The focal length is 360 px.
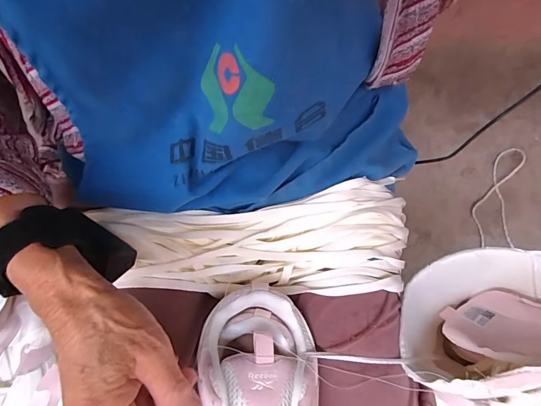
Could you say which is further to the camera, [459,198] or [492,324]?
[459,198]

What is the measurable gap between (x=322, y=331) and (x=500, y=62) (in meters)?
0.973

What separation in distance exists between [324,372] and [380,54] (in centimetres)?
26.9

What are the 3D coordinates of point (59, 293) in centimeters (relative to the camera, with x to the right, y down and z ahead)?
(-12.6, 5.4, 21.5)

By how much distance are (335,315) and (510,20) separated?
1048mm

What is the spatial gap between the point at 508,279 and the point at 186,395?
1.091ft

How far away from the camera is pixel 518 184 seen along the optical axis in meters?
0.831

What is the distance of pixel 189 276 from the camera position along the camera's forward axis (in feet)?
1.120

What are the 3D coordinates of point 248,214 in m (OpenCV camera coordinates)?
(-0.022, 0.012, 0.352)

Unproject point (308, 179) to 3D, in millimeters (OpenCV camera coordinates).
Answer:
(37, -23, 350)

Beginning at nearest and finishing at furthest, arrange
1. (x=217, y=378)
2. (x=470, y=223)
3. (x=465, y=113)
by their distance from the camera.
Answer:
(x=217, y=378)
(x=470, y=223)
(x=465, y=113)

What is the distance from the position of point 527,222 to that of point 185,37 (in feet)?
2.827

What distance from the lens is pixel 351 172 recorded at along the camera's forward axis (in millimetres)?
363

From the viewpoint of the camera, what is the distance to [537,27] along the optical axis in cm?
96.0

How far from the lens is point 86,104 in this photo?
0.256 metres

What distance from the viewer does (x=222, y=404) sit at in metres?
0.276

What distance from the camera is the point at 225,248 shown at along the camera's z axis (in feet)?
1.117

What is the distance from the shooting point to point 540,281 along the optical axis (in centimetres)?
34.9

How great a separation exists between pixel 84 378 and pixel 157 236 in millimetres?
150

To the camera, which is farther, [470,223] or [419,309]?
[470,223]

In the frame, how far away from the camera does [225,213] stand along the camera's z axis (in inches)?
13.87

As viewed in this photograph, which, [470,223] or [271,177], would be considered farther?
[470,223]

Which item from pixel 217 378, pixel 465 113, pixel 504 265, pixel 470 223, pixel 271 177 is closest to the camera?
pixel 217 378
